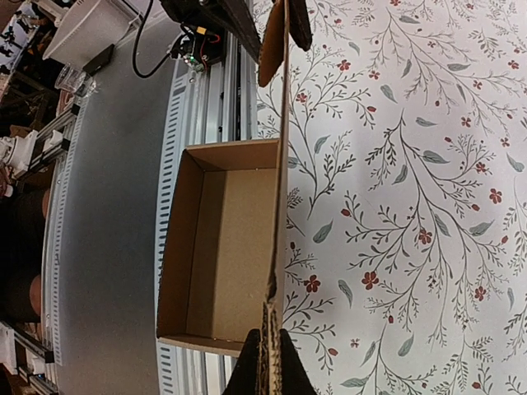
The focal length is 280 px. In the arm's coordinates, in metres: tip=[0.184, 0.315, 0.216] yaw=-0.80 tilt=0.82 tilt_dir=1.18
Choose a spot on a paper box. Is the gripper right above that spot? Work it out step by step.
Paper box: at (224, 239)
Where the gripper would land: (268, 341)
Error right in the image ≈ -0.102 m
Error up in the image ≈ 0.064 m
Image right, in the arm's axes = (cos(yaw), sin(yaw)) = (cos(-0.80), sin(-0.80)) = (0.697, -0.717)
Image up, in the arm's axes = (-sin(yaw), cos(yaw)) = (0.717, 0.697)
Move = error right × image right + error up × image up = -0.102 × (0.697, -0.717) + 0.064 × (0.717, 0.697) = (-0.025, 0.118) m
Goal = tip + move = (0.184, 0.315) + (-0.025, 0.118) = (0.159, 0.433) m
Distance to move = √((-0.025)² + 0.118²) = 0.121 m
Lined up (within 0.02 m)? 0.121 ≥ 0.02, so no
